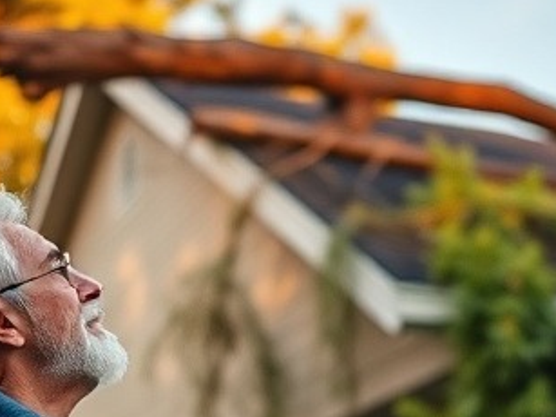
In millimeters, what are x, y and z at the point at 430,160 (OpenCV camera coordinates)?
(930, -294, 10311)

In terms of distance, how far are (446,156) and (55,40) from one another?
88.0 inches

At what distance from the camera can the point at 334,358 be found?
9.63 meters

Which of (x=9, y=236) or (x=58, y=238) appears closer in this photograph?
(x=9, y=236)

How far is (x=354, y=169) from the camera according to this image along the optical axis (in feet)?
36.4

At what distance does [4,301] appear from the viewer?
7.84 ft

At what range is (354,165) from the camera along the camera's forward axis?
1117 centimetres

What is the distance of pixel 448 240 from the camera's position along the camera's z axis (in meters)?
8.26

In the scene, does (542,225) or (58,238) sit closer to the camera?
(542,225)

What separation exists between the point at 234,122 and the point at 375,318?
2.29m

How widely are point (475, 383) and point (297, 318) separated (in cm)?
276

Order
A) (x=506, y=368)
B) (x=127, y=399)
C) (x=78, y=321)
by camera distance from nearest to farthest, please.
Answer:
(x=78, y=321), (x=506, y=368), (x=127, y=399)

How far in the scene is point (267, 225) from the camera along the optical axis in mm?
10661

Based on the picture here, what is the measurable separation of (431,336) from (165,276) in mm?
3950

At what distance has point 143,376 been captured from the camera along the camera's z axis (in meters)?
10.6

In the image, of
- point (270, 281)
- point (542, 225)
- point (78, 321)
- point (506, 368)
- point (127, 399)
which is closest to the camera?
point (78, 321)

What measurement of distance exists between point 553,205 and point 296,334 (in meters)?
2.72

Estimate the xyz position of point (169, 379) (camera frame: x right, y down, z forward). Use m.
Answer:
(-0.79, 1.24, 12.31)

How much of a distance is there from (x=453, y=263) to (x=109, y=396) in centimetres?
590

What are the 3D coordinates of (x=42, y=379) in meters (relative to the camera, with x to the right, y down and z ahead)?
(-0.33, 0.24, 2.42)

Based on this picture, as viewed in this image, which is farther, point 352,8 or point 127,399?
point 352,8

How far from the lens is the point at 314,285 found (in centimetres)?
1033

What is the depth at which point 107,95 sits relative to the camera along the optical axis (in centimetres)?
1324
